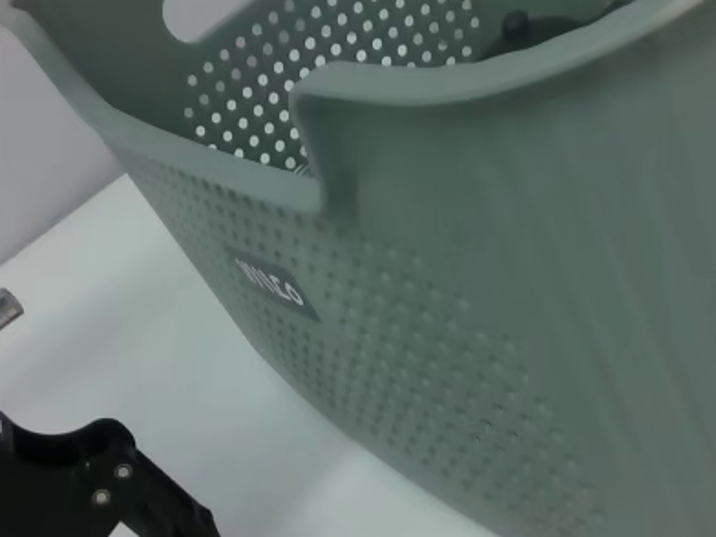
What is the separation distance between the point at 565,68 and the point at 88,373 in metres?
0.463

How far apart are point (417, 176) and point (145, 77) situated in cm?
29.8

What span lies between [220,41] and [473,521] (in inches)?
9.95

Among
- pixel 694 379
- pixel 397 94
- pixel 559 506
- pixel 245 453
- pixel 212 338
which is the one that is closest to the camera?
pixel 397 94

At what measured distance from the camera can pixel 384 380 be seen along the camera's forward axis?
33.3cm

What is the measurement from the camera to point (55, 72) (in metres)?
0.405

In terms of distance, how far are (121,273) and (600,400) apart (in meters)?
0.476

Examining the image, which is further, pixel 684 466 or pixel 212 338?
pixel 212 338

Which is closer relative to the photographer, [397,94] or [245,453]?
[397,94]

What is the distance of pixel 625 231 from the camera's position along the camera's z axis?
20.3cm

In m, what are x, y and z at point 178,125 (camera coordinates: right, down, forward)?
(-0.082, -0.065, 0.508)

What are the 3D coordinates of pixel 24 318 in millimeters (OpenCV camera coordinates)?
(-206, 31, 688)

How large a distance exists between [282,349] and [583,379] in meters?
0.203

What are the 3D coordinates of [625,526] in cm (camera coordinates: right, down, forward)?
(6.6, 6.4, 27.3)

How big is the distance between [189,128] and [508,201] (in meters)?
0.323

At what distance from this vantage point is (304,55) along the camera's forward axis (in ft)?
1.752

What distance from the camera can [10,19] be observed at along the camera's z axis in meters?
0.418

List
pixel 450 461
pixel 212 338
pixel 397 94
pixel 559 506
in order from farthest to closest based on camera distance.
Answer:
1. pixel 212 338
2. pixel 450 461
3. pixel 559 506
4. pixel 397 94

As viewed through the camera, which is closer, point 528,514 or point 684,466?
point 684,466

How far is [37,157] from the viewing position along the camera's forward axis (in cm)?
77.5

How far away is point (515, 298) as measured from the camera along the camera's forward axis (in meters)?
0.232

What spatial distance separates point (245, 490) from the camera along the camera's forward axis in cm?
45.6

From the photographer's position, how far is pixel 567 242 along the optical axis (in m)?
0.209
